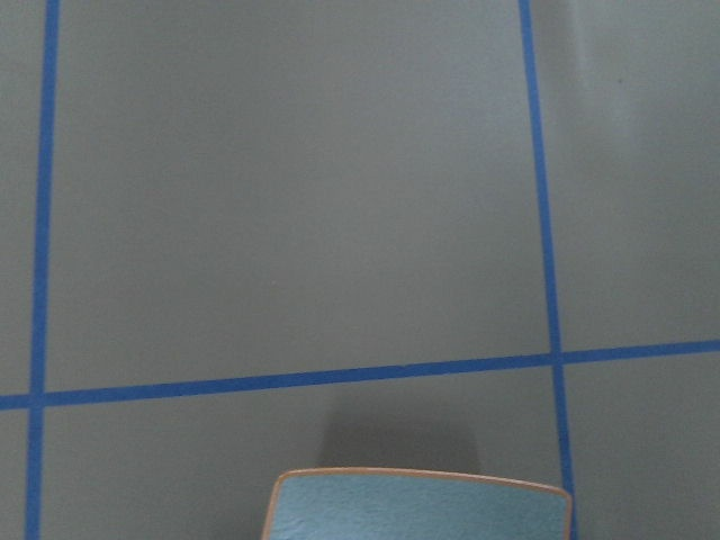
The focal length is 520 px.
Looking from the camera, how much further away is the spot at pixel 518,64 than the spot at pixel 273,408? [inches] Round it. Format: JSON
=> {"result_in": 3}
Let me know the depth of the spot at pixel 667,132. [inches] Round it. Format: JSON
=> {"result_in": 19}
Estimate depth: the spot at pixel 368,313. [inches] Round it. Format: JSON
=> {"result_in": 17}
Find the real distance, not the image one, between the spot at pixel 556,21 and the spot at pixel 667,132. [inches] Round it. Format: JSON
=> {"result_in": 6}
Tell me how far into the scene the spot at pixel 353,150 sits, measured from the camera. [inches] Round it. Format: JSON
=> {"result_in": 17}
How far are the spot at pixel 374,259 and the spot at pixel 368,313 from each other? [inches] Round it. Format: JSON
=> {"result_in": 2}
